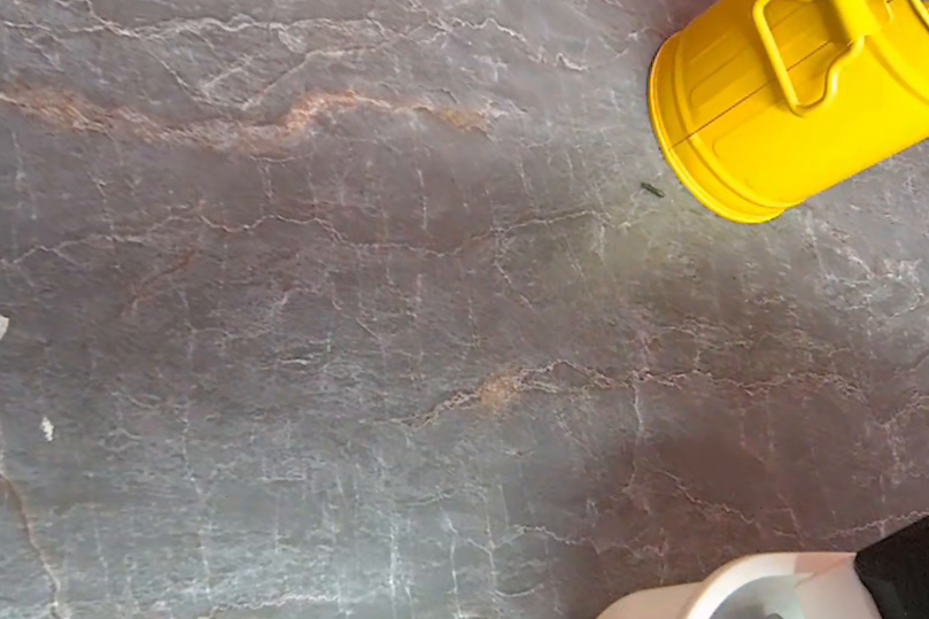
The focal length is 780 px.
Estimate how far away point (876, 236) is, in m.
0.39
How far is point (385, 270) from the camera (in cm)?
26.6
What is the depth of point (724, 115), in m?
0.31
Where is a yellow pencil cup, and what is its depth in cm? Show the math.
Location: (814, 74)
Edge pixels: (691, 190), (922, 5)
Size in pixels = sqrt((922 - 691)^2 + (190 - 5)^2) = 296 px
Physical size: about 10.9 cm
Distance = focal length * physical size / size in pixels = 780 * 10.9 / 296 = 28.7 cm
